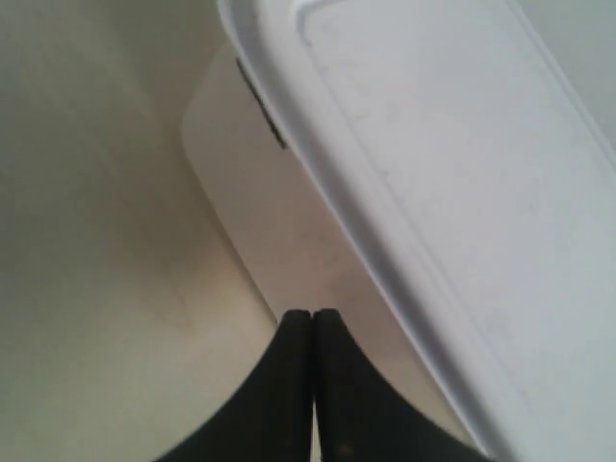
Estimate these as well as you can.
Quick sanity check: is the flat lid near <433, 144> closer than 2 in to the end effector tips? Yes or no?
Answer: no
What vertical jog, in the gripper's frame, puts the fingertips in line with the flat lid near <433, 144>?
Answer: up 1.8 in
